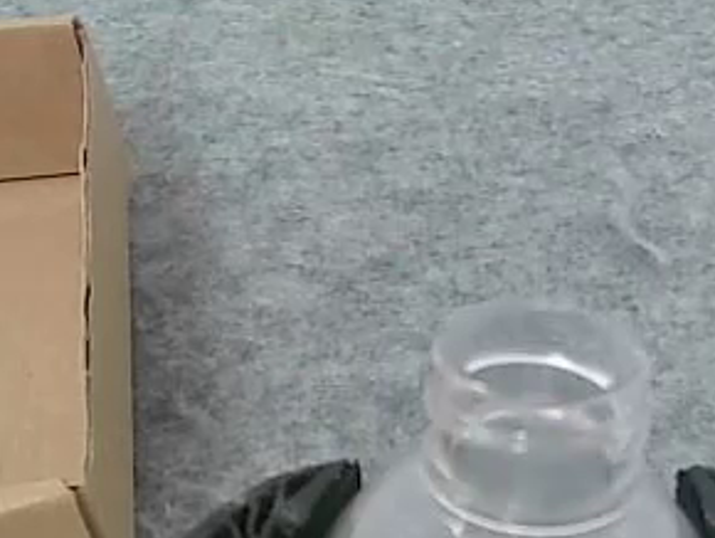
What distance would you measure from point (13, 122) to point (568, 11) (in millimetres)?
200

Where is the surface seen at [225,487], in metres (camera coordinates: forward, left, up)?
(0.280, 0.032, -0.053)

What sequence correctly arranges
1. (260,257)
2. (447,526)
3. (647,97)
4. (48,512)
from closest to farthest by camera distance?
(447,526) → (48,512) → (260,257) → (647,97)

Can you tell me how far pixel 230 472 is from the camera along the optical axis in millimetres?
283

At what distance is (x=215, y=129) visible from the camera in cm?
37.4

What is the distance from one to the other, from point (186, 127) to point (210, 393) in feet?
0.361

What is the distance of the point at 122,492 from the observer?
257 mm

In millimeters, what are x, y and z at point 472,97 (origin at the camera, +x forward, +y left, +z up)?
(380, -39, 59)

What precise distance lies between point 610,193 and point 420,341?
8.5 centimetres

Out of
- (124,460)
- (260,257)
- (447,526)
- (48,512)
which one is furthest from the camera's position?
(260,257)

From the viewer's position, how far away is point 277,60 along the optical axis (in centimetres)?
39.8

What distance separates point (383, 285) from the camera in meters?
0.323

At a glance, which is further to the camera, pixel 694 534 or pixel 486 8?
pixel 486 8

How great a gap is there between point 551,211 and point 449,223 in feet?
0.105

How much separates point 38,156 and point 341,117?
94 mm

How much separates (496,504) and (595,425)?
0.012 meters

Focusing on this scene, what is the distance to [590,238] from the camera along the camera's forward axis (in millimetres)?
332

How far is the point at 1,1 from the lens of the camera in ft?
1.412

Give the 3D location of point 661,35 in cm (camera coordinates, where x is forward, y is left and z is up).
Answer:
(40.2, -11.2, 8.7)

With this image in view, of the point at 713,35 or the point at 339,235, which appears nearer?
the point at 339,235

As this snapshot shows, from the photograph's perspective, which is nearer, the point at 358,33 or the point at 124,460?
the point at 124,460

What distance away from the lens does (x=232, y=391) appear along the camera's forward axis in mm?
300

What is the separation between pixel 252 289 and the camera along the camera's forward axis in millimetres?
324
